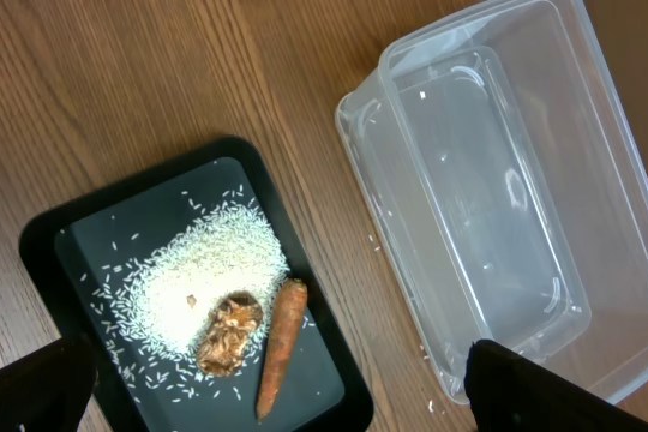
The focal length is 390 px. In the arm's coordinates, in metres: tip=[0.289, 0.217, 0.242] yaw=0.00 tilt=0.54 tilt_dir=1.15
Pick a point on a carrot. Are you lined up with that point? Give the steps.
Carrot: at (281, 342)
Going straight down, the gripper lands at: (211, 266)
Offset right in the picture ≈ 0.058 m
Offset up in the picture ≈ -0.063 m
Picture right, in the arm's axes = (cos(yaw), sin(yaw)) = (cos(0.00), sin(0.00)) = (1.000, 0.000)
Picture up, in the arm's axes = (-sin(yaw), cos(yaw)) = (0.000, 1.000)
Move = offset right × picture right + offset up × picture up = 0.058 × (1.000, 0.000) + (-0.063) × (0.000, 1.000) = (0.058, -0.063) m
Goal = tip + move = (0.289, 0.217) + (0.058, -0.063) = (0.347, 0.154) m
Length of the move = √(0.058² + (-0.063)²) = 0.086 m
Lined up (within 0.02 m)? 0.086 ≥ 0.02, so no
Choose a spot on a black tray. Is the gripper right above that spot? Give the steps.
Black tray: at (131, 186)
Going straight down, the gripper lands at: (211, 266)
Offset right in the picture ≈ -0.065 m
Offset up in the picture ≈ 0.065 m
Picture right, in the arm's axes = (cos(yaw), sin(yaw)) = (cos(0.00), sin(0.00)) = (1.000, 0.000)
Picture up, in the arm's axes = (-sin(yaw), cos(yaw)) = (0.000, 1.000)
Move = offset right × picture right + offset up × picture up = -0.065 × (1.000, 0.000) + 0.065 × (0.000, 1.000) = (-0.065, 0.065) m
Goal = tip + move = (0.289, 0.217) + (-0.065, 0.065) = (0.224, 0.282) m
Length of the move = √((-0.065)² + 0.065²) = 0.092 m
Lined up (within 0.02 m)? 0.092 ≥ 0.02, so no
